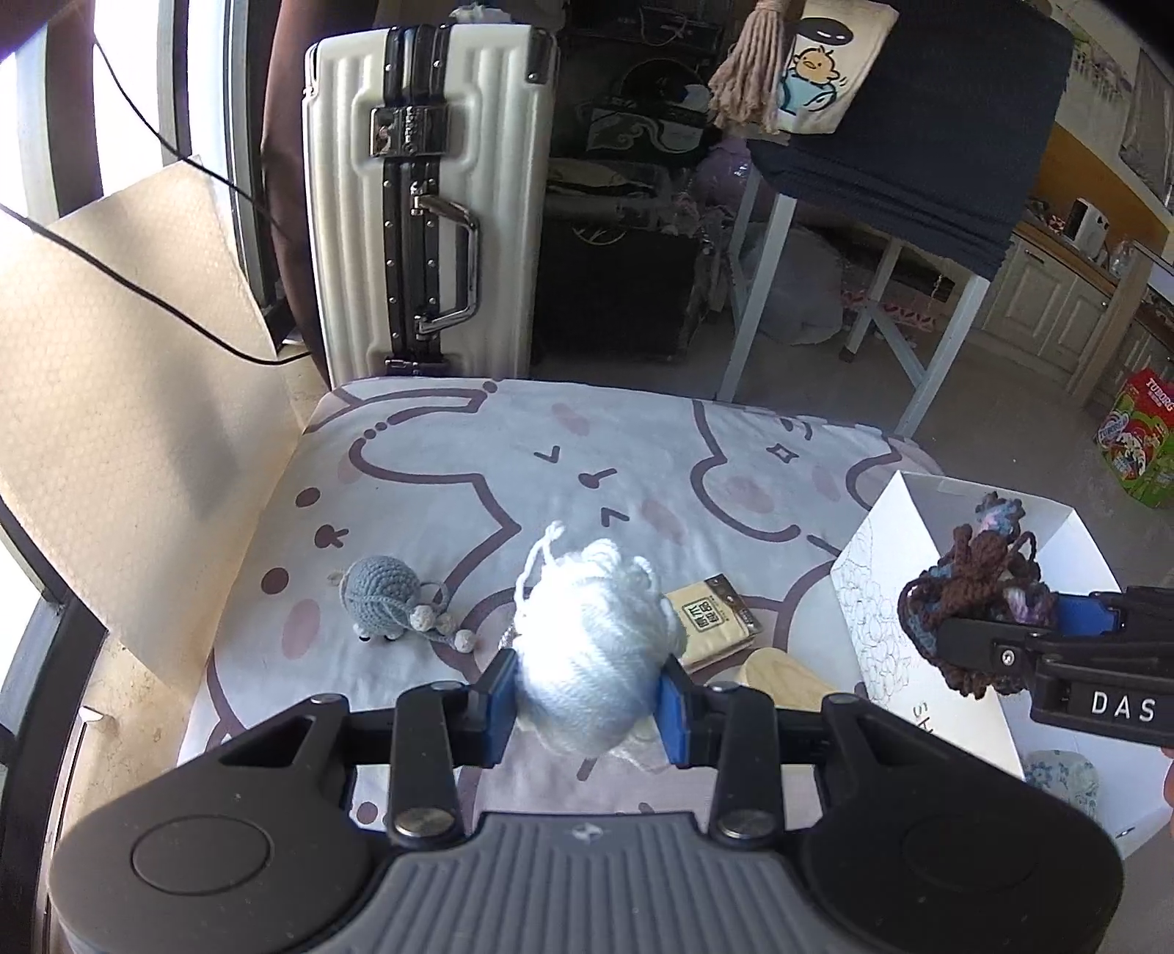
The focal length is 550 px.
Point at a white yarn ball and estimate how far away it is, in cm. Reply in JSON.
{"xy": [596, 627], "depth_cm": 12.4}
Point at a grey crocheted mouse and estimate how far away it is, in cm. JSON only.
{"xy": [385, 604], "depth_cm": 30.8}
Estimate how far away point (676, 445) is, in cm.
50.7
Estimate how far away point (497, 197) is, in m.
0.42
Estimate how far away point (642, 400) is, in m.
0.53
